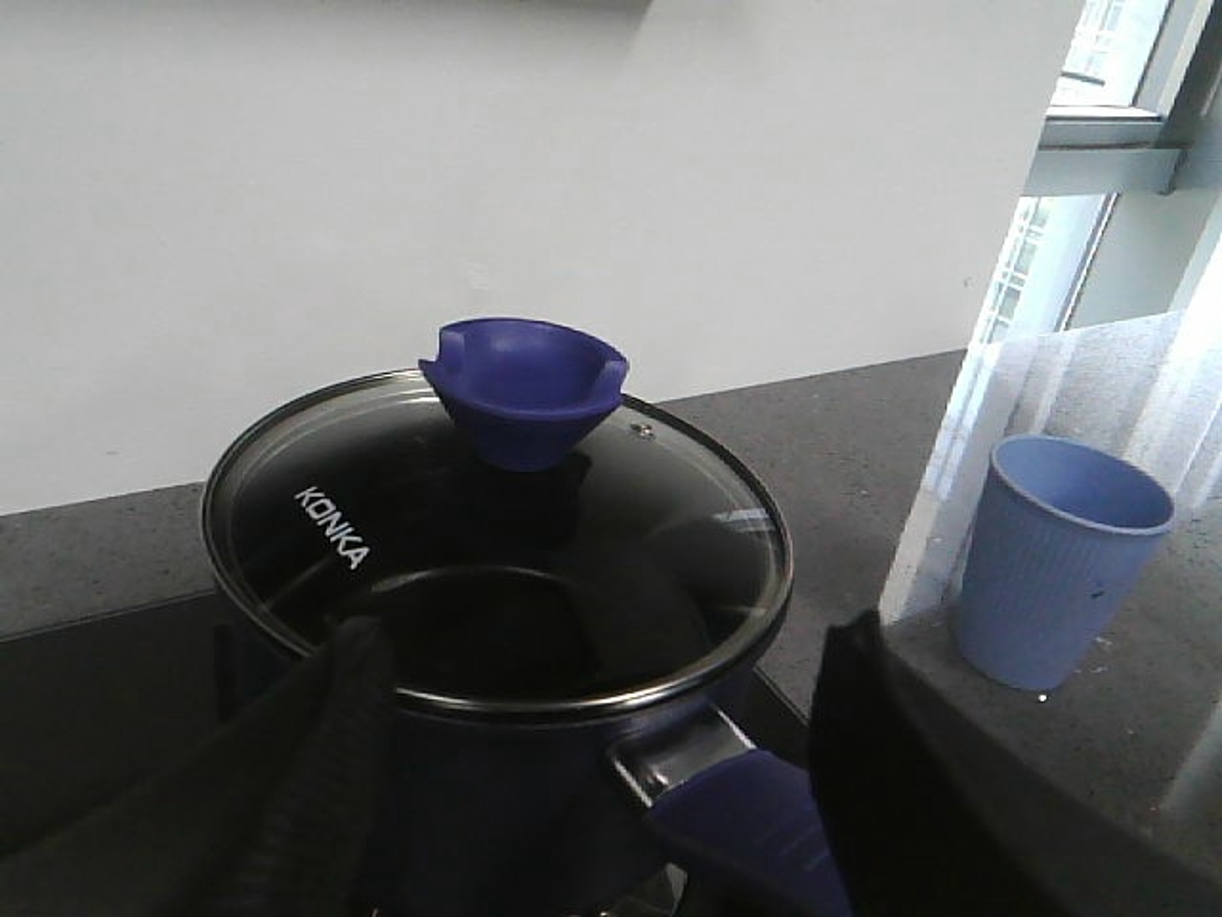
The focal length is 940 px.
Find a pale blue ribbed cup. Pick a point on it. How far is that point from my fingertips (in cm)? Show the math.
Where the fingertips would meet: pixel (608, 688), depth ≈ 11.6 cm
Pale blue ribbed cup: pixel (1072, 520), depth ≈ 42.0 cm
Forward = object depth − fingertip depth = 42.0 − 11.6 = 30.4 cm
Right of the fingertips ≈ 20.4 cm
Down from the fingertips ≈ 1.1 cm
Total distance = √(forward² + right² + down²) = √(30.4² + 20.4² + 1.1²) = 36.6 cm
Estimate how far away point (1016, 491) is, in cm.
43.6
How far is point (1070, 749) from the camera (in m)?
0.427
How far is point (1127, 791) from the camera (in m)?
0.410
